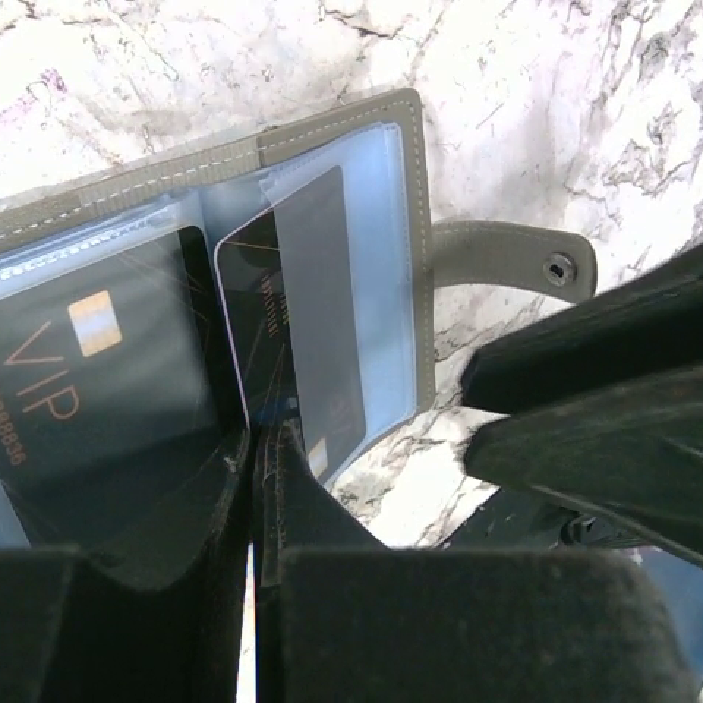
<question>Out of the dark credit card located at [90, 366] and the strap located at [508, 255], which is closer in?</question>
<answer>dark credit card</answer>
